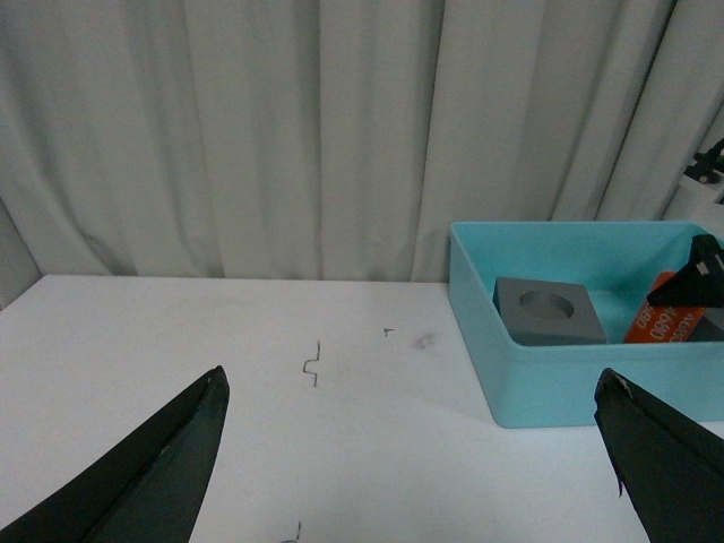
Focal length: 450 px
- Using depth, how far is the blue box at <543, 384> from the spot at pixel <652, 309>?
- Roughly 15.5 centimeters.
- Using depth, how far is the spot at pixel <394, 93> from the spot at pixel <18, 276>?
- Roughly 53.3 centimeters.
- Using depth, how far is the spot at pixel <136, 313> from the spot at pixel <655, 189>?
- Roughly 65.1 centimeters.
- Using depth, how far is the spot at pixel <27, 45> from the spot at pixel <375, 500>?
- Roughly 54.9 centimeters.
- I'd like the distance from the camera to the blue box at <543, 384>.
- Roughly 37.4 centimeters.
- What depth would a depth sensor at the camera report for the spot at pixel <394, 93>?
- Roughly 47.2 centimeters.
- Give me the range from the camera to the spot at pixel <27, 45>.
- Roughly 45.6 centimeters.
